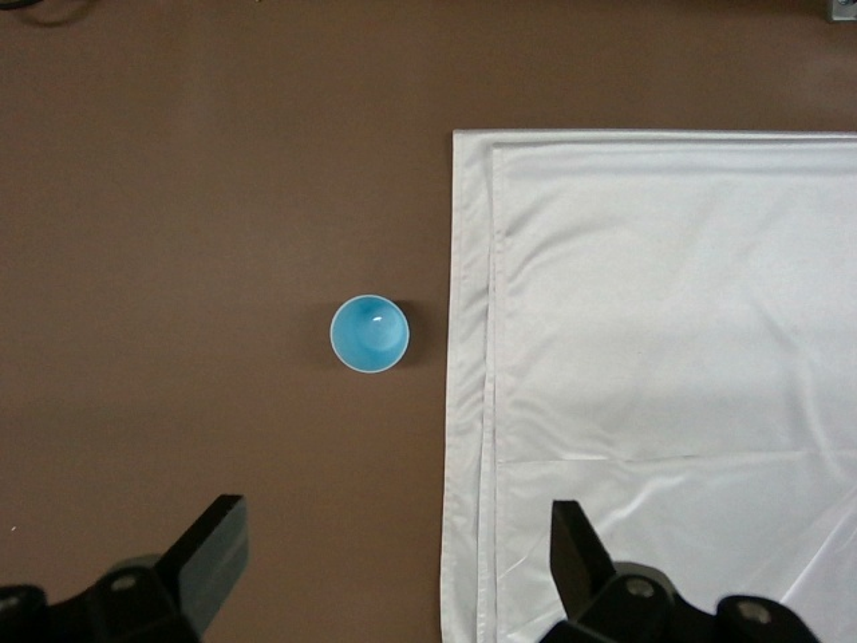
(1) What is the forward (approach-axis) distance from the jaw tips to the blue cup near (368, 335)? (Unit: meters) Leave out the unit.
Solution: 0.426
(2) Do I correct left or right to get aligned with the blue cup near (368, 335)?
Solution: left
